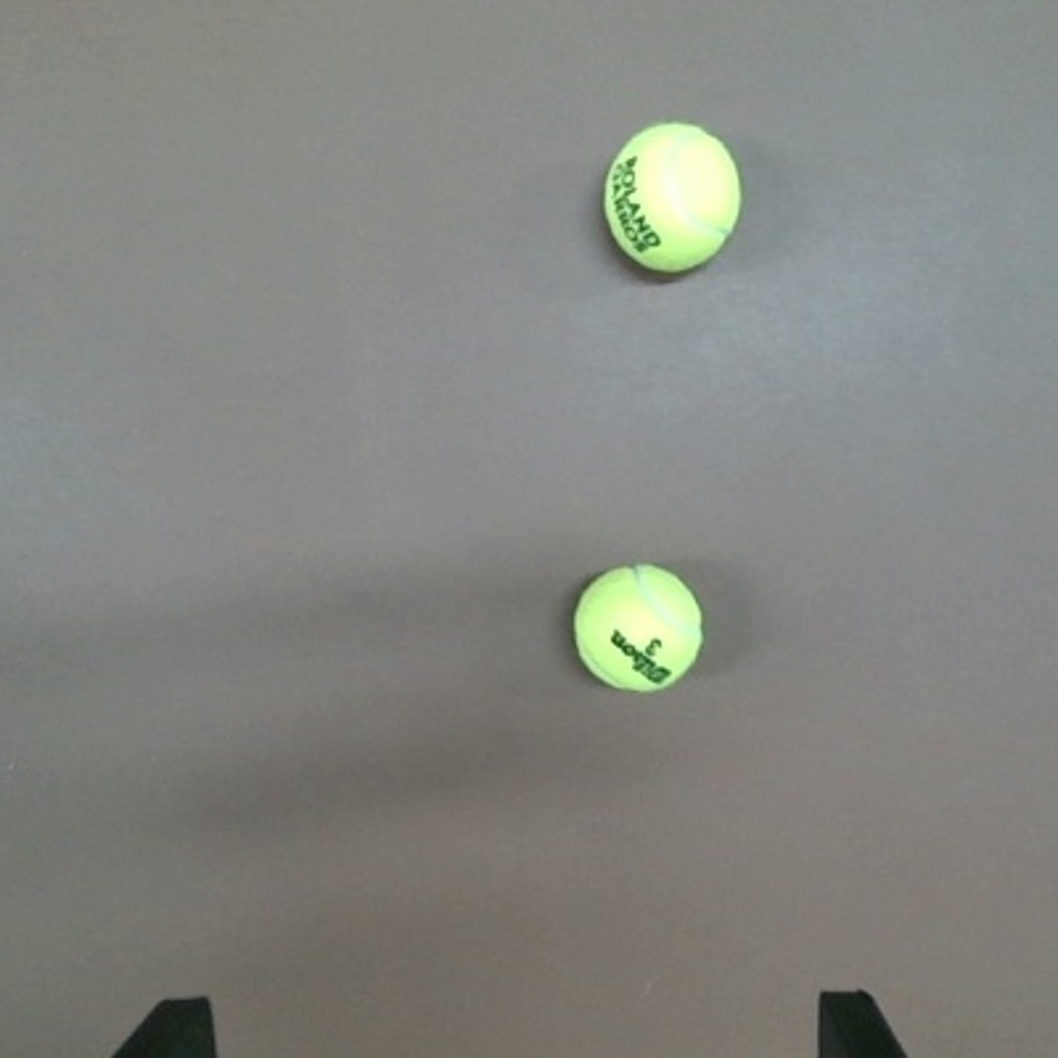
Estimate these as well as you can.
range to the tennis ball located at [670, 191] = 48.6 cm
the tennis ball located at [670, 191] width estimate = 6.8 cm
